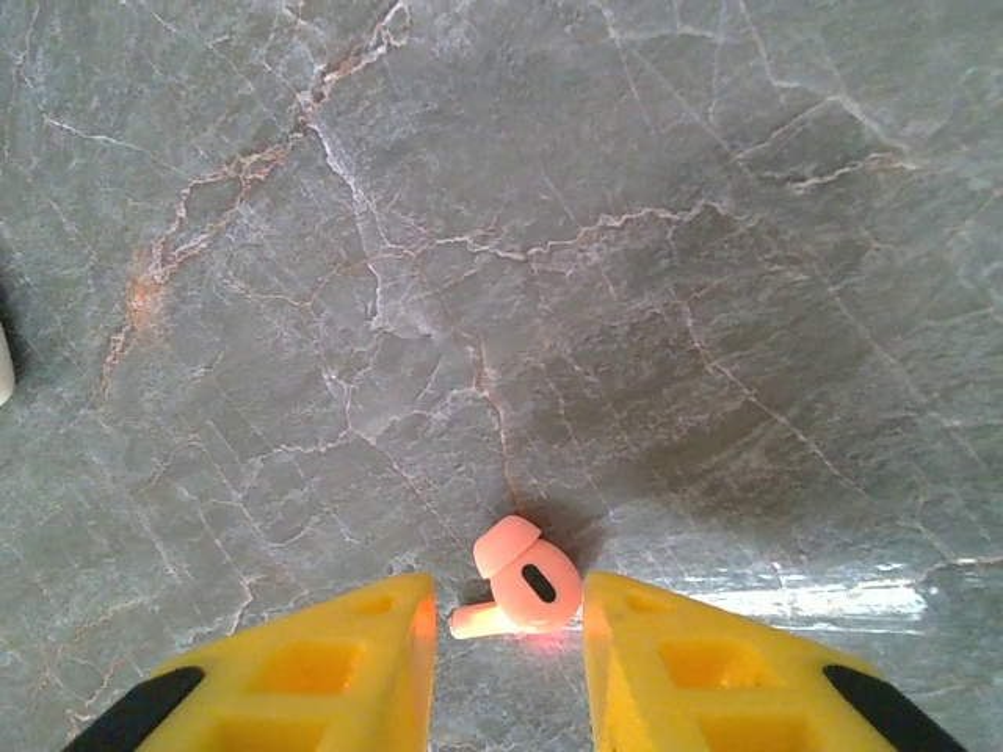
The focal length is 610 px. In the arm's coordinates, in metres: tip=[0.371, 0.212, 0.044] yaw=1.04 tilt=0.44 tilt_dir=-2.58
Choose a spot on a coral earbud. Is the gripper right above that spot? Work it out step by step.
Coral earbud: at (535, 580)
Where the gripper would land: (552, 539)
Offset right in the image ≈ -0.001 m
Offset up in the image ≈ -0.005 m
Image right, in the arm's axes = (cos(yaw), sin(yaw)) = (cos(1.04), sin(1.04)) = (0.506, 0.862)
Image up, in the arm's axes = (-sin(yaw), cos(yaw)) = (-0.862, 0.506)
Move = offset right * image right + offset up * image up = -0.001 * (0.506, 0.862) + (-0.005) * (-0.862, 0.506) = (0.004, -0.003) m
New position = tip + move = (0.371, 0.212) + (0.004, -0.003) = (0.375, 0.209) m
Length of the move = sqrt(0.004^2 + (-0.003)^2) = 0.005 m
Lined up (within 0.02 m)? 0.005 < 0.02, so yes
